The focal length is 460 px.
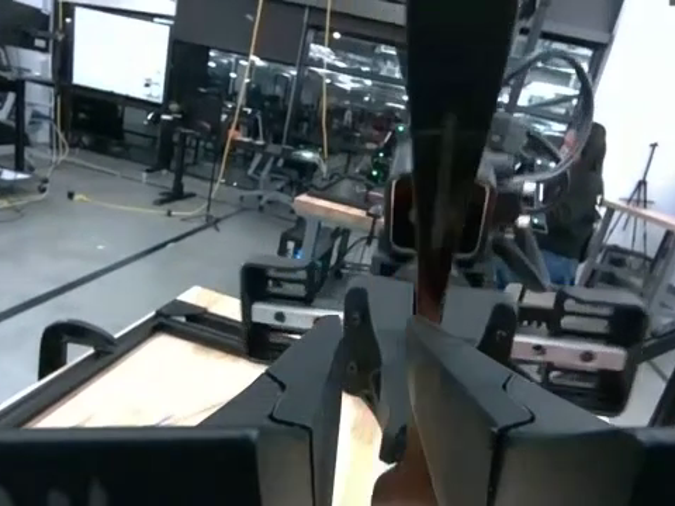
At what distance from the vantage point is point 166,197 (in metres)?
4.46

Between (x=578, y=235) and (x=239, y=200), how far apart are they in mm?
3451

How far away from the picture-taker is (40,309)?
7.288 ft

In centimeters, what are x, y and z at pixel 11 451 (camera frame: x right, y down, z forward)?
(-2.6, 1.6, 3.5)

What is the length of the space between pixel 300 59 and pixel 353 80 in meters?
0.57

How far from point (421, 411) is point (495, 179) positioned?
136 millimetres

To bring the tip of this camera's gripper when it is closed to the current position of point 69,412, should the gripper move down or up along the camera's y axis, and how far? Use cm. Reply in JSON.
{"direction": "down", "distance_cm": 15.8}

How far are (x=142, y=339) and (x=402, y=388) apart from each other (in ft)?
1.97

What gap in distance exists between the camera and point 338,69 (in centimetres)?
455.7

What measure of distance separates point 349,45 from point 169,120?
189.2 centimetres

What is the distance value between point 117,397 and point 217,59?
15.133ft

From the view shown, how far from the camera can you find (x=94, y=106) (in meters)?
4.96

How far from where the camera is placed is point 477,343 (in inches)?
6.80

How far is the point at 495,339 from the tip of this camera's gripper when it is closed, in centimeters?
9.1

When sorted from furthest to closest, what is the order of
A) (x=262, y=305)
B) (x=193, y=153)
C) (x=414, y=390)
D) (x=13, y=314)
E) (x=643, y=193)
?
1. (x=193, y=153)
2. (x=643, y=193)
3. (x=13, y=314)
4. (x=262, y=305)
5. (x=414, y=390)

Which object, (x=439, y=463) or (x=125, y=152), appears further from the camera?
(x=125, y=152)

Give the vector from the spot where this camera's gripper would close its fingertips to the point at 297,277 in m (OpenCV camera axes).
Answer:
(-0.029, -0.008, 0.115)

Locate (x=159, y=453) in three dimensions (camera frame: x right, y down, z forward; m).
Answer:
(-0.014, 0.016, 0.035)

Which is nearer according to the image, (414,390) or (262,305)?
(414,390)

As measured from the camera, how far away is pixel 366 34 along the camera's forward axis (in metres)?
4.47

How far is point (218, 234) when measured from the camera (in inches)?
154.41

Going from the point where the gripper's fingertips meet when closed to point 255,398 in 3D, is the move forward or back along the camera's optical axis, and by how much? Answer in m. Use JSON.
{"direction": "back", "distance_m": 0.044}

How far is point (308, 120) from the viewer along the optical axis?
15.285 ft

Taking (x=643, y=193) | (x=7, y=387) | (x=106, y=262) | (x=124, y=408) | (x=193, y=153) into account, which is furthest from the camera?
(x=193, y=153)

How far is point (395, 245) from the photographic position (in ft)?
0.71

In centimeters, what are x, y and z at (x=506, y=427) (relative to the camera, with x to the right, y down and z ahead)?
(2.2, 2.3, 6.0)

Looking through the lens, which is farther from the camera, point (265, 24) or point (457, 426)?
point (265, 24)
